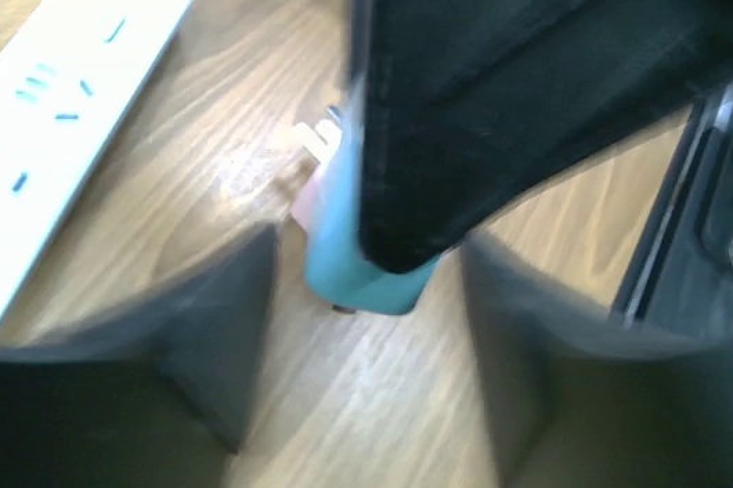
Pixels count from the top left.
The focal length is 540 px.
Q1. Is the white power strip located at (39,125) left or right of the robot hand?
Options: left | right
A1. left

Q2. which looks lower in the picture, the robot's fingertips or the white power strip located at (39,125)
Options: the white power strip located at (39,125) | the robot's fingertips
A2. the robot's fingertips

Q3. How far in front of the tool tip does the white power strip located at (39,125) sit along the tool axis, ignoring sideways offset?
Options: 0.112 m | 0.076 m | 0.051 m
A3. 0.051 m

